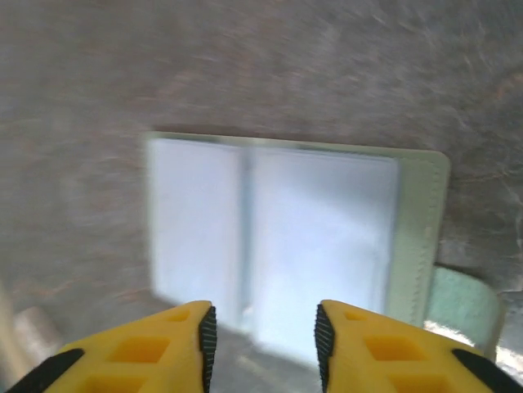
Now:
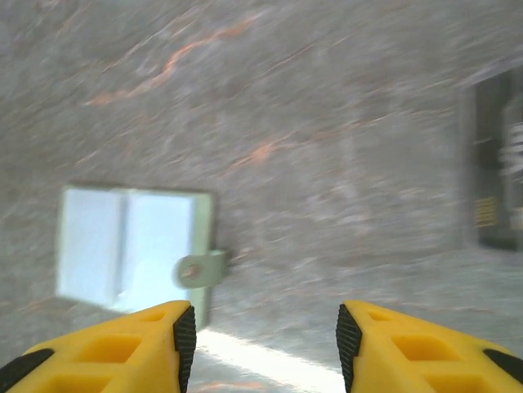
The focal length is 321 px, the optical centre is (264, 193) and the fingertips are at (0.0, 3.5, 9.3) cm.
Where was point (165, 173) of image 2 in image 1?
[324, 107]
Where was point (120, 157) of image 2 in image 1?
[233, 78]
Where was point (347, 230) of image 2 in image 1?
out of view
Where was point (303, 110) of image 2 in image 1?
out of view
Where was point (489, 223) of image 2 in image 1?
out of view
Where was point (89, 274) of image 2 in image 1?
[198, 273]
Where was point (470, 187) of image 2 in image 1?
out of view
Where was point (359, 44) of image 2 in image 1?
out of view
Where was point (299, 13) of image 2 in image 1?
out of view
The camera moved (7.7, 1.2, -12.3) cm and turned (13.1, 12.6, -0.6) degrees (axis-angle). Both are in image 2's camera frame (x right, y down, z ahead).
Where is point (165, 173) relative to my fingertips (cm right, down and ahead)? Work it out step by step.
Match in image 1: (324, 107)
Lens distortion: small
With the camera's turn undone = (324, 107) rotated by (-13.1, -12.6, 0.6) degrees = (252, 184)
Disparity in x = 252 - 165 = 87 px
Pixels from centre = 252 - 264 = -12 px
Depth = (focal length · move right - pixels from centre · move ahead) / disparity = (321 · 7.7 - (-12) · (-12.3)) / 87 = (2471.7 - 147.6) / 87 = 2324.1 / 87 = 26.7 cm
Right of the camera = (x - centre x) · depth / focal length = (165 - 264) · 26.7 / 321 = -8.2 cm
Down from the camera = (y - centre y) · depth / focal length = (173 - 193) · 26.7 / 321 = -1.7 cm
Offset = (right, down, depth) - fingertips = (-8.2, -1.7, 26.7) - (0.0, 3.5, 9.3) = (-8.2, -5.2, 17.4) cm
Would the fingertips close on that exact spot? no
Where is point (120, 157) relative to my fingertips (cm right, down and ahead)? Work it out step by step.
Match in image 1: (233, 78)
Lens distortion: small
With the camera's turn undone = (233, 78) rotated by (-13.1, -12.6, 0.6) degrees = (163, 152)
Disparity in x = 163 - 120 = 43 px
Pixels from centre = 163 - 264 = -101 px
Depth = (focal length · move right - pixels from centre · move ahead) / disparity = (321 · 7.7 - (-101) · (-12.3)) / 43 = (2471.7 - 1242.3) / 43 = 1229.4 / 43 = 28.6 cm
Right of the camera ≈ -13.0 cm
Down from the camera ≈ -3.3 cm
Offset = (right, down, depth) - fingertips = (-13.0, -3.3, 28.6) - (0.0, 3.5, 9.3) = (-13.0, -6.8, 19.3) cm
Would the fingertips close on that exact spot? no
